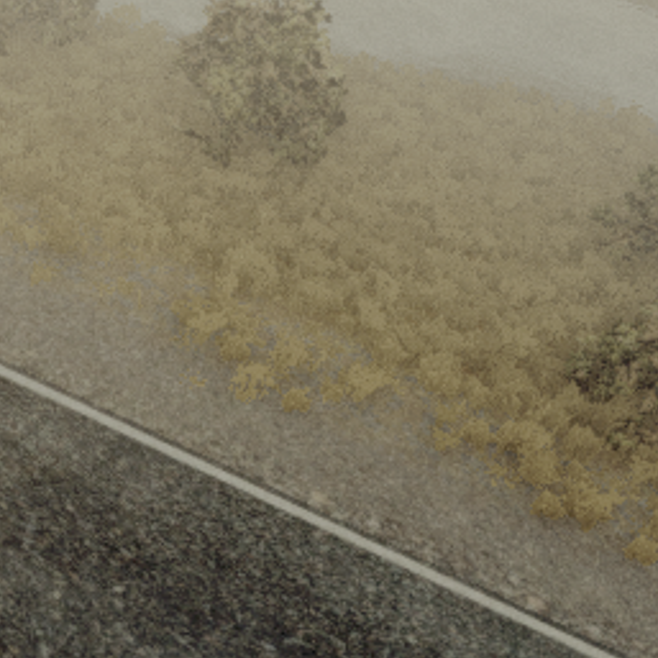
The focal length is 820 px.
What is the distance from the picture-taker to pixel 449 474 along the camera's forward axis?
12.1 metres

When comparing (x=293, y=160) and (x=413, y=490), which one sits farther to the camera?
(x=293, y=160)

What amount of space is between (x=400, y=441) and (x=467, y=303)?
404 cm

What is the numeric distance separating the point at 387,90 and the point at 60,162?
9.32m

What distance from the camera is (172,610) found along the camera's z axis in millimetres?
8759

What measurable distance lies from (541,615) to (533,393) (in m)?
4.15

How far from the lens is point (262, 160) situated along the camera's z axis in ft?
51.5

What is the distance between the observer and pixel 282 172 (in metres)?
16.1

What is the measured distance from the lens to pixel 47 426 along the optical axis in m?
9.87

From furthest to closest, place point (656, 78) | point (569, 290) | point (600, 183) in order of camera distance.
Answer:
point (656, 78)
point (600, 183)
point (569, 290)

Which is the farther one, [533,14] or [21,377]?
[533,14]

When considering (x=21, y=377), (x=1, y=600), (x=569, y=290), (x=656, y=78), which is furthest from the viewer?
(x=656, y=78)

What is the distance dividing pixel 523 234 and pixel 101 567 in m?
11.3

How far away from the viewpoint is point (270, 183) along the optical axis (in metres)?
15.7

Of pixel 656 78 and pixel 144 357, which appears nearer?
pixel 144 357

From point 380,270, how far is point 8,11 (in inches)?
372

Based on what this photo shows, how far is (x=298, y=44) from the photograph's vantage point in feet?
49.6

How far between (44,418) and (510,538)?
21.0 ft

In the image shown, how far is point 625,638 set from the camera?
439 inches

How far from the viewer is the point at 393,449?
12033 millimetres

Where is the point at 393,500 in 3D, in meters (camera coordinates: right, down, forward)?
(0.77, 2.31, 11.37)

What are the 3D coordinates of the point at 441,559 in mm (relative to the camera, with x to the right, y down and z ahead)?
(1343, 2951, 10917)

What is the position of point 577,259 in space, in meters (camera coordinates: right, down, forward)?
(4.81, -1.38, 17.84)
